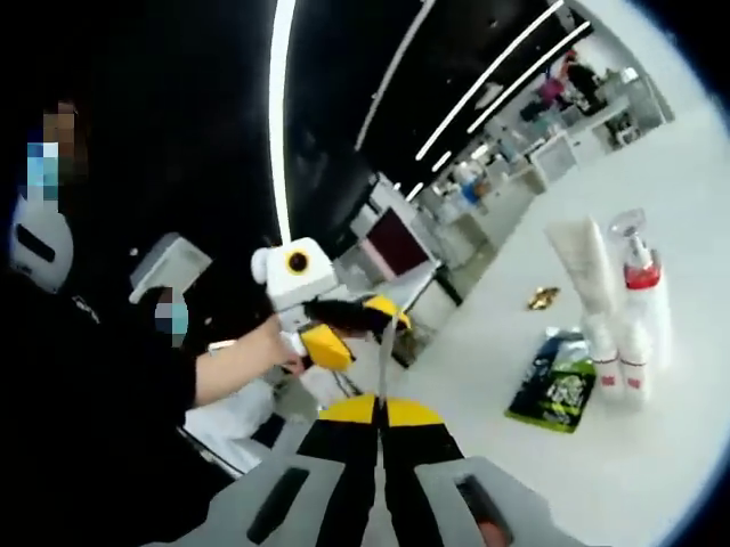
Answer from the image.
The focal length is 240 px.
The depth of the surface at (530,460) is 17 cm.
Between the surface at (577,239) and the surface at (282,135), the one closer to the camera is the surface at (577,239).
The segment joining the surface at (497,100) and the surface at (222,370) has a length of 487 cm.
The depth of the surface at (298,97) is 197 cm.
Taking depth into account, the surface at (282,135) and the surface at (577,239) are 243 cm apart.
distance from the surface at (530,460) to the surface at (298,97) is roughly 312 cm
